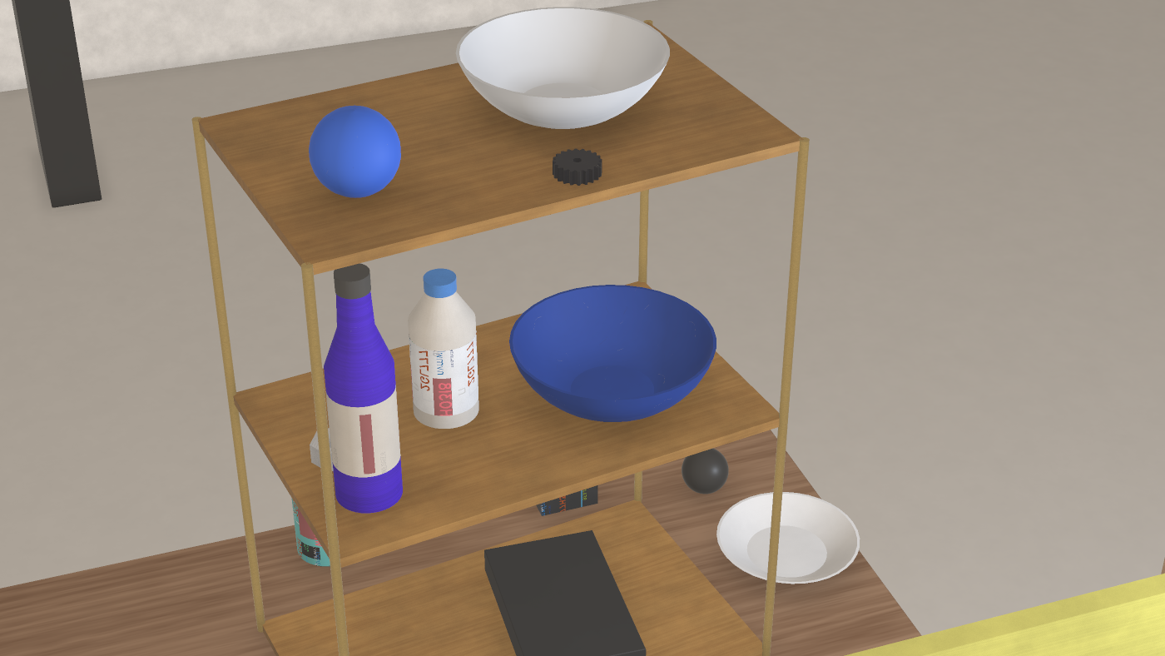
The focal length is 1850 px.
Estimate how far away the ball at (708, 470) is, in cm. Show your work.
Actual size ≈ 5.3 cm
Endpoints: (683, 479), (727, 465)
Size in pixels = √((727 - 683)² + (479 - 465)²) = 46 px
Distance = focal length · actual size / size in pixels = 1850 · 5.3 / 46 = 213.2 cm
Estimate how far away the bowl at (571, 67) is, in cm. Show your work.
Actual size ≈ 17.8 cm
Endpoints: (461, 67), (664, 67)
Size in pixels = 664 - 461 = 203 px
Distance = focal length · actual size / size in pixels = 1850 · 17.8 / 203 = 162.2 cm
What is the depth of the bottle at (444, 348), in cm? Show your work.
Actual size ≈ 6.1 cm
Endpoints: (410, 350), (476, 347)
Size in pixels = √((476 - 410)² + (350 - 347)²) = 66 px
Distance = focal length · actual size / size in pixels = 1850 · 6.1 / 66 = 171.0 cm
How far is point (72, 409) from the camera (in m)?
3.812
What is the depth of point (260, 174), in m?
1.537
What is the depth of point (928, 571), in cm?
339.1
